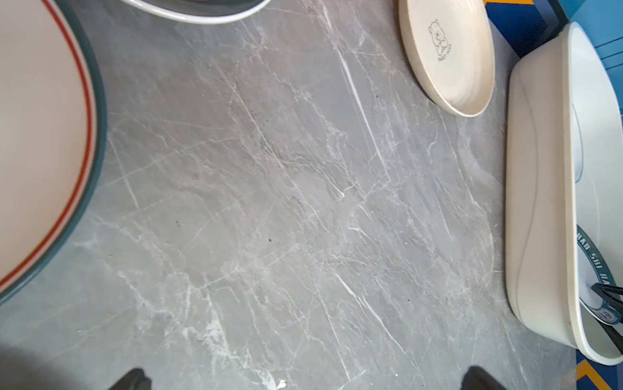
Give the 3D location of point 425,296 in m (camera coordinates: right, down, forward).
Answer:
(0.126, 0.106, 0.357)

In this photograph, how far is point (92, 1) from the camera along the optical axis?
7.47 inches

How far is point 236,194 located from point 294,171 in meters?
0.055

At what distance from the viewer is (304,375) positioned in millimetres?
252

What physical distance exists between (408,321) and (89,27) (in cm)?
34.7

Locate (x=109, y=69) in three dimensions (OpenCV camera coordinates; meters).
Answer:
(-0.119, -0.069, 0.191)

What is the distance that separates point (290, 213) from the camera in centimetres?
25.8

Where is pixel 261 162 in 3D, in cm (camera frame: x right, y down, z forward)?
(-3.8, -2.3, 24.7)

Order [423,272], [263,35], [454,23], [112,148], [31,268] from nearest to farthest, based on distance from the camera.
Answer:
[31,268] < [112,148] < [263,35] < [423,272] < [454,23]

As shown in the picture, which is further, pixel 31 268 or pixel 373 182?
pixel 373 182

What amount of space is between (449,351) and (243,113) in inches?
13.38

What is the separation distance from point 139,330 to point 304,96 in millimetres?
202

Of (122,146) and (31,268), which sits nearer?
(31,268)

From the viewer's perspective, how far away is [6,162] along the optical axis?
0.159 meters

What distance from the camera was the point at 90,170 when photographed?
0.528ft

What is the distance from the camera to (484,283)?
44.0 cm

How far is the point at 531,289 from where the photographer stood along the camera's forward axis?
16.92 inches

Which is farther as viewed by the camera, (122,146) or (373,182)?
(373,182)

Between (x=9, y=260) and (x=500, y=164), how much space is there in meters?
0.566

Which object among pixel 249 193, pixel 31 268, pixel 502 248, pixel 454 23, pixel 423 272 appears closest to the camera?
pixel 31 268

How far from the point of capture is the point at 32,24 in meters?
0.160

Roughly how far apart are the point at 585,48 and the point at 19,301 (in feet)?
2.516

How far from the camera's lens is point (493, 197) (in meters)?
0.480
